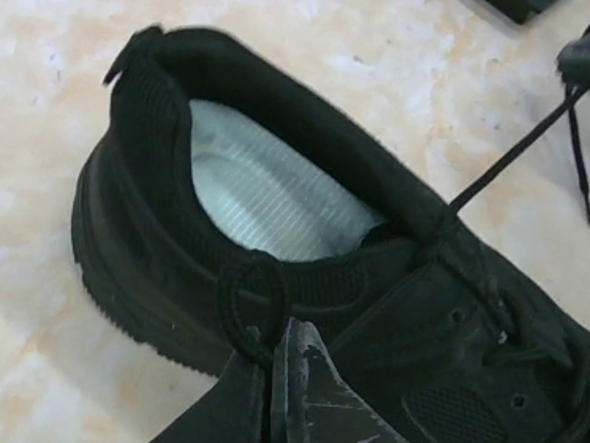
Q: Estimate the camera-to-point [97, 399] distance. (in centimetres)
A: 25.1
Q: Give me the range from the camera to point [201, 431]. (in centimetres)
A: 8.5
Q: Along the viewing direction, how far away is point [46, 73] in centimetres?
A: 33.3
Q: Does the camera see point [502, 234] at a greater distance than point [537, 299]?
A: yes
